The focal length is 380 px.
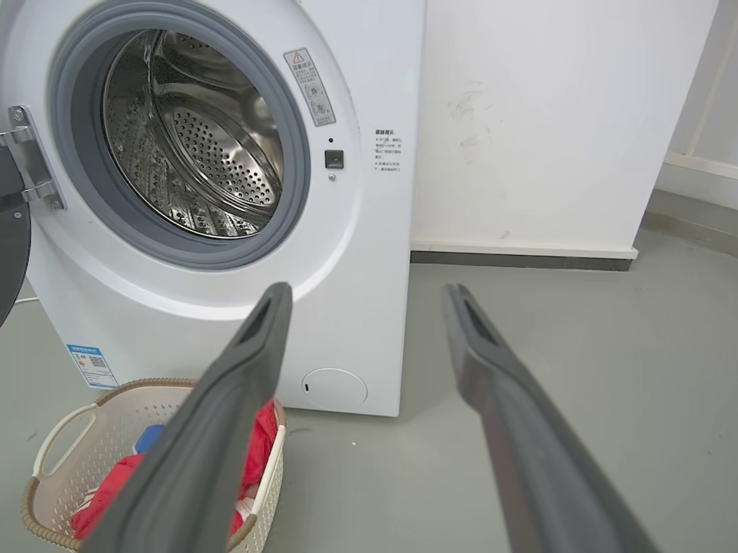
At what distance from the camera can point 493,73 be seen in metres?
0.904

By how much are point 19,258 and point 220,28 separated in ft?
1.331

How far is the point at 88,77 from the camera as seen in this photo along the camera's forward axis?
457mm

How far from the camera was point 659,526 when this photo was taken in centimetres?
55.4

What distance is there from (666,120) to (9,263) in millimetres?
1351

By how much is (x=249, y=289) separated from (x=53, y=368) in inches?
24.14

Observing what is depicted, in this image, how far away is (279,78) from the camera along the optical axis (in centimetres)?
42.2

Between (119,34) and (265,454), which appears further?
(265,454)

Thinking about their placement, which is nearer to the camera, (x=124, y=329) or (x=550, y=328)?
(x=124, y=329)

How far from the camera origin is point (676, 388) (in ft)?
2.550

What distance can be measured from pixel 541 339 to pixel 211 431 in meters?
0.952

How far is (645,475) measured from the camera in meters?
0.625

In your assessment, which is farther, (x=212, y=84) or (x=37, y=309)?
(x=37, y=309)

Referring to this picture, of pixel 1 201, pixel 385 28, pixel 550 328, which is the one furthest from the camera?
pixel 550 328

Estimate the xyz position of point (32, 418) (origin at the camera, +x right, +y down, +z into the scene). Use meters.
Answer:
(-0.660, 0.279, 0.709)

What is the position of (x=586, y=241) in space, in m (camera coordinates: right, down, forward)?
(0.631, -0.103, 1.117)

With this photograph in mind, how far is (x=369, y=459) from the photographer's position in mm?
652

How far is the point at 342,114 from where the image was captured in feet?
1.412

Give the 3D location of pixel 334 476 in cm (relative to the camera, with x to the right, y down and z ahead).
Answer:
(-5.9, 33.0, 62.6)

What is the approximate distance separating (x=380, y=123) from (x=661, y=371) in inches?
32.56

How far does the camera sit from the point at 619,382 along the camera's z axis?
2.607 feet

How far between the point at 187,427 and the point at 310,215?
0.452 m

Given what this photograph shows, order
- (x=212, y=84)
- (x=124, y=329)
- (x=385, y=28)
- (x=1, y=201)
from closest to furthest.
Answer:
(x=385, y=28), (x=1, y=201), (x=124, y=329), (x=212, y=84)
